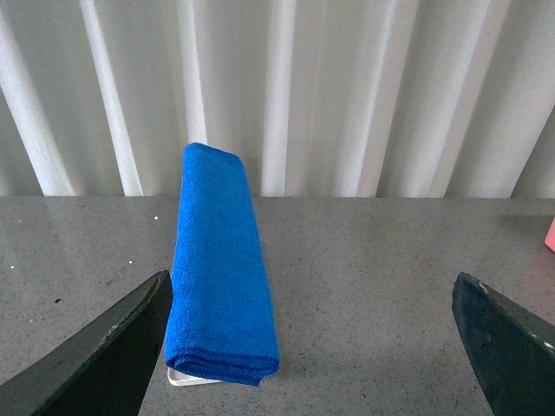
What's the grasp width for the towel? about 9.3 cm
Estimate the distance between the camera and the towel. about 33.9 cm
